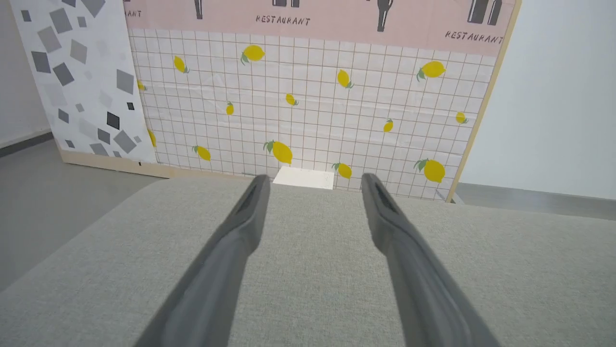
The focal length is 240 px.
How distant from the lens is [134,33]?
2.602 feet

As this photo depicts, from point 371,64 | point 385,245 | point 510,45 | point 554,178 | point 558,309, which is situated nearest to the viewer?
point 385,245

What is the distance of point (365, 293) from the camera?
0.233m

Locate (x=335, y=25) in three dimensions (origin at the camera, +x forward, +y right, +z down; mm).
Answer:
(716, 89, -426)

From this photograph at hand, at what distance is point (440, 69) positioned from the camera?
0.729 m

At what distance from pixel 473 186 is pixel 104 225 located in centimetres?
130.2

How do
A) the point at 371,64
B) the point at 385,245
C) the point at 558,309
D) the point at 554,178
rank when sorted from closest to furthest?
1. the point at 385,245
2. the point at 558,309
3. the point at 371,64
4. the point at 554,178

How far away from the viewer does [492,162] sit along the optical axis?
101.3cm

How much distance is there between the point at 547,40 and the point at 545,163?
51.6 centimetres

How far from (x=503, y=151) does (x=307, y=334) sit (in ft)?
3.857

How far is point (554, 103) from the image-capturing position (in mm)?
879

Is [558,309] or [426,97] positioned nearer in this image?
[558,309]

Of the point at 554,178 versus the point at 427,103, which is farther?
the point at 554,178

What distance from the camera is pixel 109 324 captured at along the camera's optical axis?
19.5cm

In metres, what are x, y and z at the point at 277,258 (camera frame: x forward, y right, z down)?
(0.268, -0.032, 0.108)

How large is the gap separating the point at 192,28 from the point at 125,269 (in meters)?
0.785

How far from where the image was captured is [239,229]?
0.075m

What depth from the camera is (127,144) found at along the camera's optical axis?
1.008m

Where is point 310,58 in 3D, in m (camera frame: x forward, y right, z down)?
(0.765, 0.013, -0.344)

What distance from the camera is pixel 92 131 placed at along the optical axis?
1004 mm

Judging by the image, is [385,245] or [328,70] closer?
[385,245]

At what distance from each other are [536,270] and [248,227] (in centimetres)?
37.1

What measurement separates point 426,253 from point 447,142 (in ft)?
2.914
